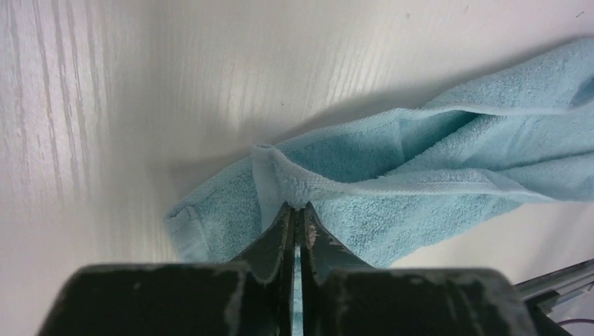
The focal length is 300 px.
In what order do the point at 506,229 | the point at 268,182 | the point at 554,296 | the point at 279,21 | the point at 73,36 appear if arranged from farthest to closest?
the point at 554,296
the point at 506,229
the point at 268,182
the point at 279,21
the point at 73,36

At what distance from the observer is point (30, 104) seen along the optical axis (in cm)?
10.4

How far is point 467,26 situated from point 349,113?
9.1cm

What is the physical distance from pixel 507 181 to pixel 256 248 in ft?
0.735

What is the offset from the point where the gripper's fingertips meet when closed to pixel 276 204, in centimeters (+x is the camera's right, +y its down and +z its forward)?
(-1.1, -0.1, 0.4)

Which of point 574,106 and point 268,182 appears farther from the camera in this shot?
point 574,106

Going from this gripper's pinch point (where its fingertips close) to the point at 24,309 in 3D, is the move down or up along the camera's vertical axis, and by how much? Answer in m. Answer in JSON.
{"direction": "down", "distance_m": 0.044}

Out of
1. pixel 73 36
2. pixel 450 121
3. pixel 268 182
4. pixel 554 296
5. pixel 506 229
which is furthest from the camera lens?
pixel 554 296

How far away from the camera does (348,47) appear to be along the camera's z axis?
14.9cm

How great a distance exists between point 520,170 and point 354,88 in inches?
7.39

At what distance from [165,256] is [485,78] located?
8.57 inches

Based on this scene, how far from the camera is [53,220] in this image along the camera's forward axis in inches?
4.84

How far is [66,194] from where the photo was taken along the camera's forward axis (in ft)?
0.397

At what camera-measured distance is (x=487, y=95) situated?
19.1 cm

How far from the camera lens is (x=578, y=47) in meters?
0.221

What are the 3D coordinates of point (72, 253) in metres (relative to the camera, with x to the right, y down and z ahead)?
(-0.101, 0.037, 0.132)

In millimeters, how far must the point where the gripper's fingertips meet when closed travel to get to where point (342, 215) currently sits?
37

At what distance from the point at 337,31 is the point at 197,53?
66mm

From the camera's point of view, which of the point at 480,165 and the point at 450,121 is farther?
the point at 480,165

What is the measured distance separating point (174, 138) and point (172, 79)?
0.082ft

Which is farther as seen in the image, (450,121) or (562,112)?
(562,112)

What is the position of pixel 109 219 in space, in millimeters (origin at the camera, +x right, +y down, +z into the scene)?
(-85, 22, 133)

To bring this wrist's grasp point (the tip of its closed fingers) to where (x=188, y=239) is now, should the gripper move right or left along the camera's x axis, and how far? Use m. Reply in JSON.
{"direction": "left", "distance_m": 0.055}

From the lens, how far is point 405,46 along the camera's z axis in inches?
6.49

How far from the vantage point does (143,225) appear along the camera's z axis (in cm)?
14.1

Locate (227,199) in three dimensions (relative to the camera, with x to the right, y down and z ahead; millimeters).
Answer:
(-37, 15, 151)

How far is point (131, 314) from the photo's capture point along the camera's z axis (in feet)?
0.100
